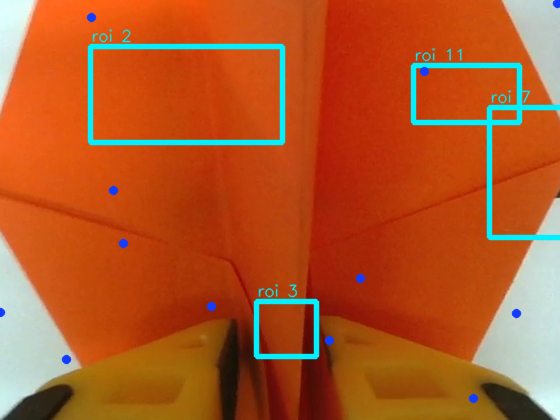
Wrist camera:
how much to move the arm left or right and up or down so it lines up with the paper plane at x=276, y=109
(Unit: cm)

Right 0.0 cm, up 4.9 cm

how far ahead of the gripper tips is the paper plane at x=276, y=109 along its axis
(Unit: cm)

0.7 cm

